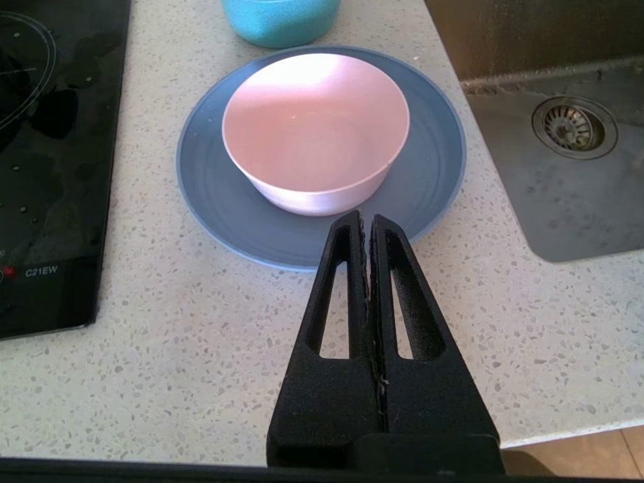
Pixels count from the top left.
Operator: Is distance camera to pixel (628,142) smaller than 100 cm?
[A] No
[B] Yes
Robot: B
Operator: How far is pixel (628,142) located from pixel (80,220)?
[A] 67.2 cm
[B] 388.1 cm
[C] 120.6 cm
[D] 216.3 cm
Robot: A
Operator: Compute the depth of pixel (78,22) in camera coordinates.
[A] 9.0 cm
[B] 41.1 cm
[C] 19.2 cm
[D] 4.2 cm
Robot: B
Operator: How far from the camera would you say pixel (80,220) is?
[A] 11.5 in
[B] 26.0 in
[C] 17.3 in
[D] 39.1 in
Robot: A
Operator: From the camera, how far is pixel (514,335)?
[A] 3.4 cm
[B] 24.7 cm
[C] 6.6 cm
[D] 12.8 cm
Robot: B
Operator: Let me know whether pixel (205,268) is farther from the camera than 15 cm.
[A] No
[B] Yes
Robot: B
